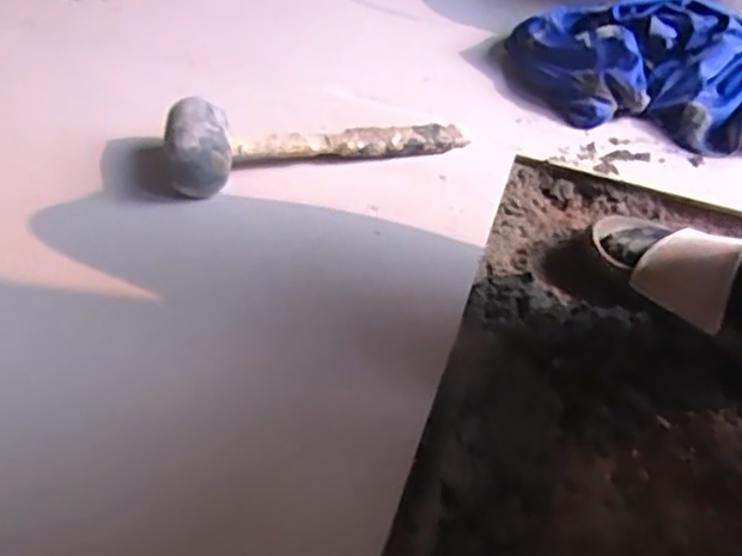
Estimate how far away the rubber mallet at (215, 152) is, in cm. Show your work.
Opposite edges: (161, 143), (467, 143)
Real span ~ 29.7 cm
Span in pixels = 467 - 161 = 306 px
Focal length ~ 730 px
Distance = focal length * real span / span in pixels = 730 * 29.7 / 306 = 70.9 cm
